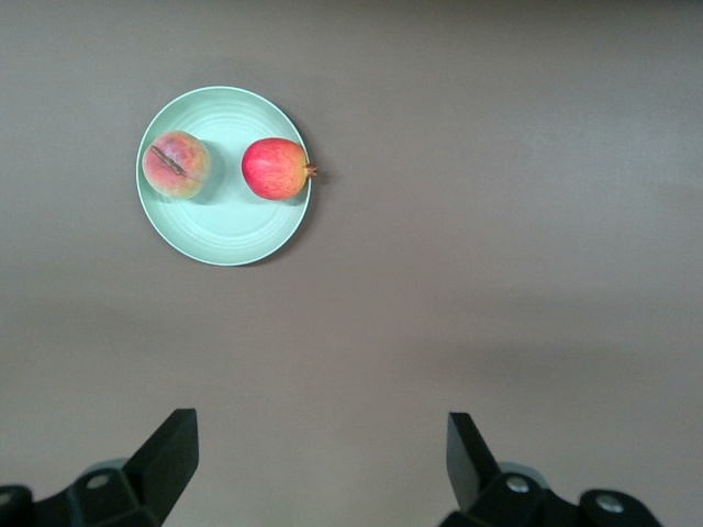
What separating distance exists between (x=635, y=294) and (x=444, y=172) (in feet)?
1.04

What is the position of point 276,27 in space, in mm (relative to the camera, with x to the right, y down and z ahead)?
(-99, -302, 537)

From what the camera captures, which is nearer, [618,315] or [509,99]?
[509,99]

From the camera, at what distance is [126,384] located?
619mm

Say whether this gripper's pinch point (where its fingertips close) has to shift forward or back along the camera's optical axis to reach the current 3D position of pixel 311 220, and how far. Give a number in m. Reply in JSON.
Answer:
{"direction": "forward", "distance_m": 0.412}

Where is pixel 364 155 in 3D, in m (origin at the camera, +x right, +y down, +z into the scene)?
(0.013, -0.145, 0.561)

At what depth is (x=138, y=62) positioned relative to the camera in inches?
21.53

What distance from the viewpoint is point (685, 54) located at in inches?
20.97

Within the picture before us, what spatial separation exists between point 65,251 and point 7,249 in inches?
3.23

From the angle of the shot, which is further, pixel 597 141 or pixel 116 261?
pixel 116 261

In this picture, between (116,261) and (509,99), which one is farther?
(116,261)

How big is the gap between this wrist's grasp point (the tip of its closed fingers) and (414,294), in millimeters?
437

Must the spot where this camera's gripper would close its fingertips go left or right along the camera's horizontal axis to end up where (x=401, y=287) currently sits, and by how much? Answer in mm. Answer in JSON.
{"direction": "right", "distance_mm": 76}

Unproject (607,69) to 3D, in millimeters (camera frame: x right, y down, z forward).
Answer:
(324, -250, 537)

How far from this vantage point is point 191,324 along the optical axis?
0.60m

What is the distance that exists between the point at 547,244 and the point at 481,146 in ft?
0.53

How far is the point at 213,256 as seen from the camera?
0.57m

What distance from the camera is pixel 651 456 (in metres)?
0.62

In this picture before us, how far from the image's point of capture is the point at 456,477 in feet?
0.44

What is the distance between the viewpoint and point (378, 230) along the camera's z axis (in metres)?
0.58

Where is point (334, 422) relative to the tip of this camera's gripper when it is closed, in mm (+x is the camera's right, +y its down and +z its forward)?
(-18, 171, 459)

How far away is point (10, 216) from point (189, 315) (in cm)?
27.9

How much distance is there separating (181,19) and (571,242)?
589mm

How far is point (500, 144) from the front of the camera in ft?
1.82

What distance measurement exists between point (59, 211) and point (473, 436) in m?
0.64
